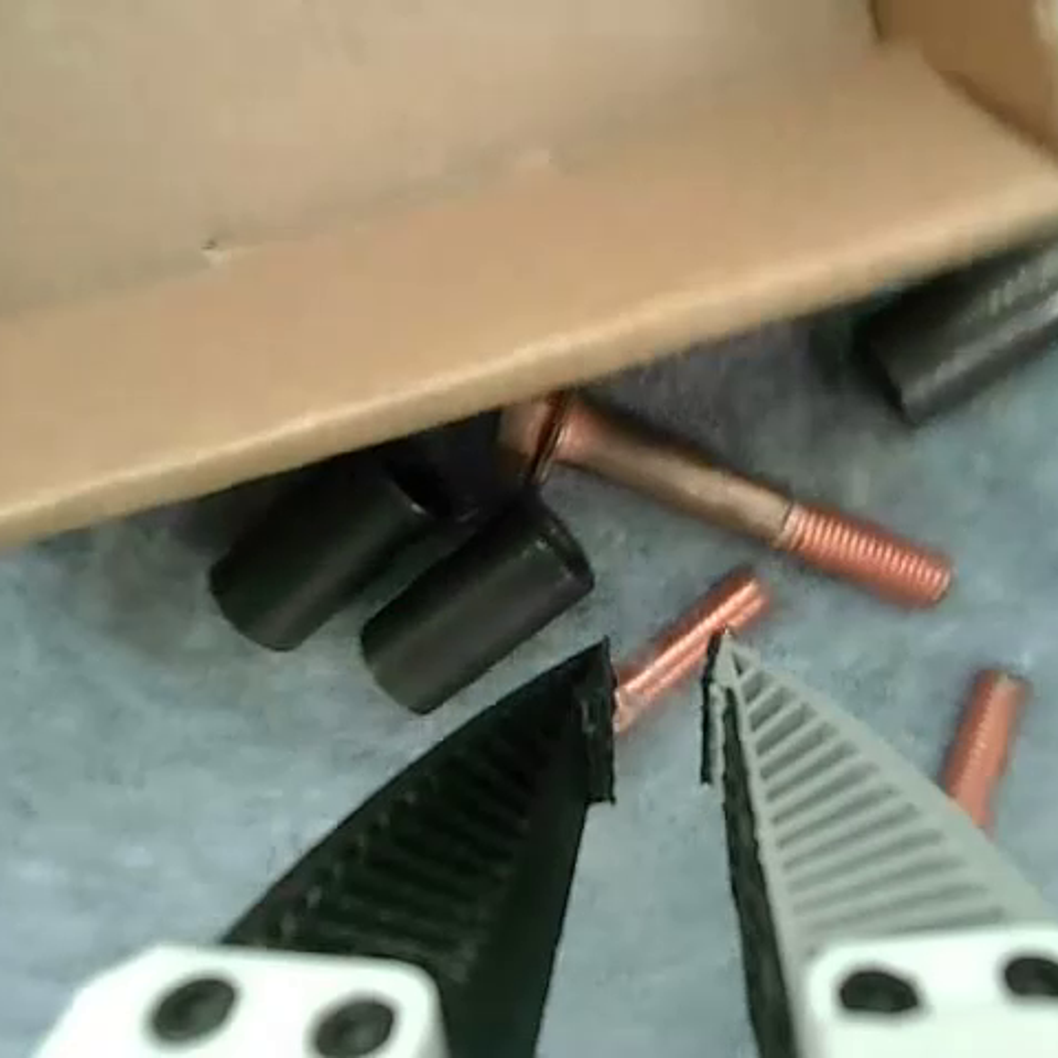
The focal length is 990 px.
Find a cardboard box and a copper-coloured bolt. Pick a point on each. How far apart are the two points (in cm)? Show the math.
Cardboard box: at (265, 236), depth ≈ 14.7 cm
Copper-coloured bolt: at (554, 428), depth ≈ 14.6 cm
Difference in the image plane ≈ 5.1 cm
Depth difference = 14.7 - 14.6 = 0.1 cm
Total distance = sqrt(difference in the image plane^2 + depth difference^2) = sqrt(5.1^2 + 0.1^2) = 5.1 cm
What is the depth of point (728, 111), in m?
0.140
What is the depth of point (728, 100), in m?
0.143
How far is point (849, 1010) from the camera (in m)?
0.072
